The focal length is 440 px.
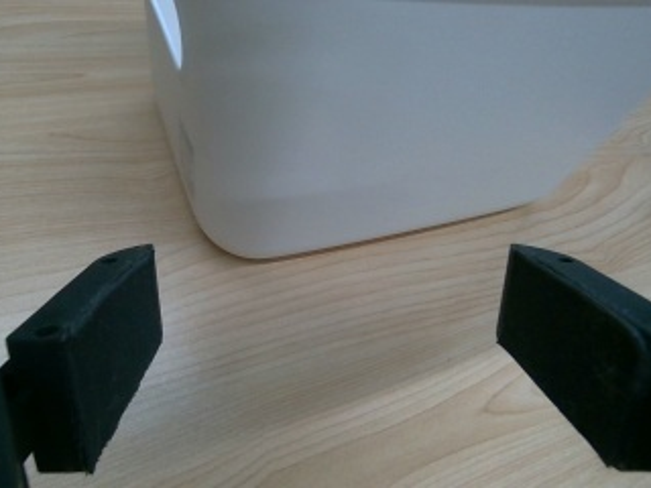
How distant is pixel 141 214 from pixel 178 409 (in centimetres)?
10.7

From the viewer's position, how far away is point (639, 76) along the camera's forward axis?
8.51 inches

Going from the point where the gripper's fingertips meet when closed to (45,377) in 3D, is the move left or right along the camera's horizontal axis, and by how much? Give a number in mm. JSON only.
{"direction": "left", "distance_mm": 42}

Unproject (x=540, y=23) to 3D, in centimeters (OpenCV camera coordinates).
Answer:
(7.2, -7.4, 15.4)

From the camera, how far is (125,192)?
0.777ft

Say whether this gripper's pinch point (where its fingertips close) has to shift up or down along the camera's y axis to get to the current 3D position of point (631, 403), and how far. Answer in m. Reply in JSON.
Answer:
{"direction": "down", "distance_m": 0.017}

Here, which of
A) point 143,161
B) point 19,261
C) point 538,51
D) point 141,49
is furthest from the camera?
point 141,49

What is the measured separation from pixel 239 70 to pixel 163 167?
137 mm

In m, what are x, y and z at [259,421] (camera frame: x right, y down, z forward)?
(-0.029, 0.076, 0.186)

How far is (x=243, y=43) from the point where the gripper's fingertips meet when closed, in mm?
72

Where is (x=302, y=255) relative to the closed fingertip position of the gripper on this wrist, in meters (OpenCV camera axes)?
(-0.014, 0.000, 0.131)

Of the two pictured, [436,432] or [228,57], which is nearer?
[228,57]

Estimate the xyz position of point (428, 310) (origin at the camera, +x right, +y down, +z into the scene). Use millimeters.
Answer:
(55, 36, 245)

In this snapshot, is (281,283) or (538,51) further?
(281,283)

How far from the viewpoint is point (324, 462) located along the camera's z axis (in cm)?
18.5

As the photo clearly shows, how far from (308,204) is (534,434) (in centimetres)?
15.4

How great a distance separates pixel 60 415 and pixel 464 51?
0.153 metres

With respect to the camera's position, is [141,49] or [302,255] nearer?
[302,255]

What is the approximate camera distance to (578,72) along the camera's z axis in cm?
19.0

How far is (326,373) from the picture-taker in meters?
0.208

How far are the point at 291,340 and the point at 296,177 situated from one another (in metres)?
0.081

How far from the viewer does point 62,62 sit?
0.285 meters

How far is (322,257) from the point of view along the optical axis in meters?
0.247

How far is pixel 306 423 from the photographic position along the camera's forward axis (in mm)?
192

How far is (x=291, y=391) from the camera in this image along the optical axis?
19.8 cm

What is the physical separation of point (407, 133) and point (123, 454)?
0.169 metres

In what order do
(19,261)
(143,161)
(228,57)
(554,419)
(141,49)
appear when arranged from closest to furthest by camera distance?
(228,57)
(19,261)
(554,419)
(143,161)
(141,49)
